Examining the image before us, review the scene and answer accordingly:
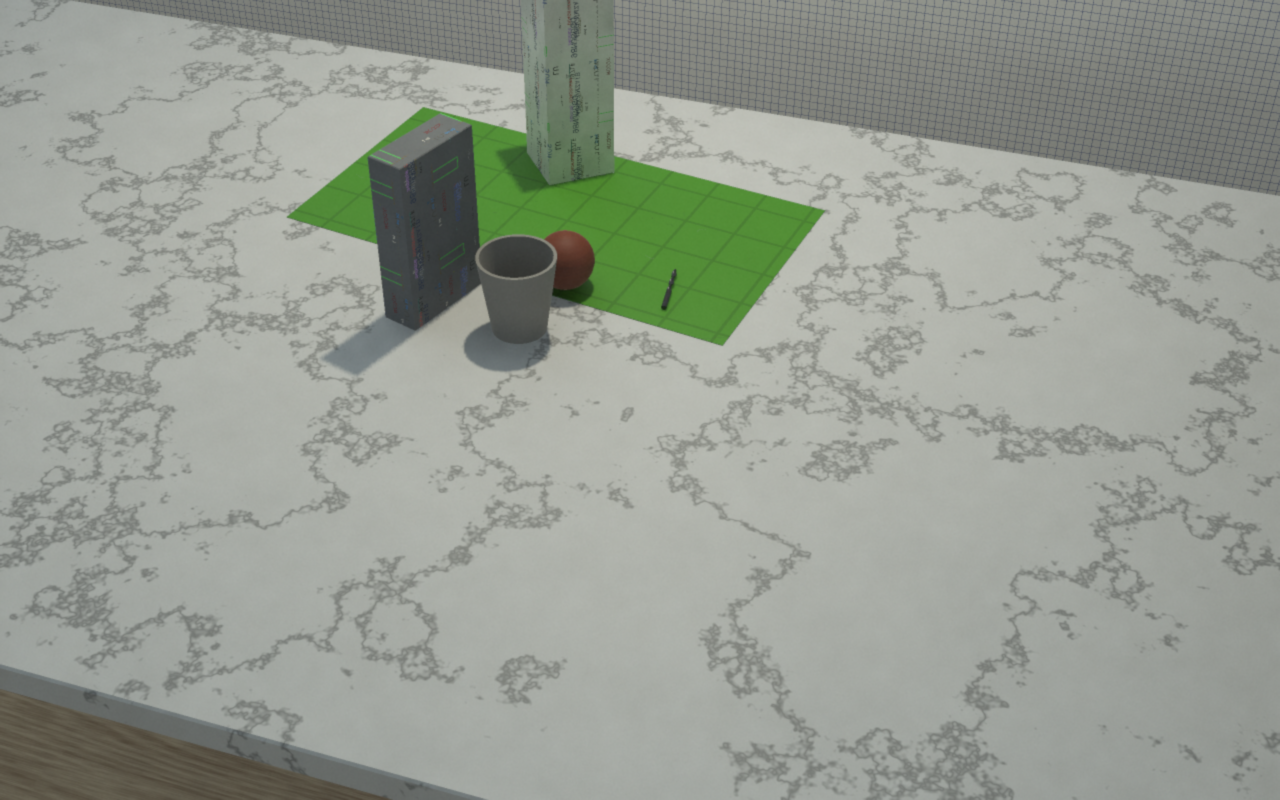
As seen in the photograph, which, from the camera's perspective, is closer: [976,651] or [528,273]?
[976,651]

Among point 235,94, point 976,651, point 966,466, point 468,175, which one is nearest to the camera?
point 976,651

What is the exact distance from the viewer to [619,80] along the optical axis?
2080 millimetres

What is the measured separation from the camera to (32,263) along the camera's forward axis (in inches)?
62.51

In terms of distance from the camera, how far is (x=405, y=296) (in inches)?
58.45

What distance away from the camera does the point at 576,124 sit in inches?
65.91

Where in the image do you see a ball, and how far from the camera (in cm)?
[571,259], 151.8 cm

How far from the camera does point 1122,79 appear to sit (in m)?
1.87

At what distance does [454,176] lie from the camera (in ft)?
4.80

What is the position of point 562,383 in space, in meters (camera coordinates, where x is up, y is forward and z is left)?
(0.015, 1.444, 0.069)

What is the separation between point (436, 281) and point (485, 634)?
0.42 meters

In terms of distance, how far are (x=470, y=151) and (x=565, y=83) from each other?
210mm

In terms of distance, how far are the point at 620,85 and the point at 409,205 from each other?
2.364 feet

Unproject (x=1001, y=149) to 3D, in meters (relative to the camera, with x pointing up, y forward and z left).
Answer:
(0.305, 1.969, -0.440)

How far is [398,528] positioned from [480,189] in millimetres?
519

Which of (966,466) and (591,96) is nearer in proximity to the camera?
(966,466)

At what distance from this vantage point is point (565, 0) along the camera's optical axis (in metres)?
1.58

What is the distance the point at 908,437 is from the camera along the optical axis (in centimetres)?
138.9
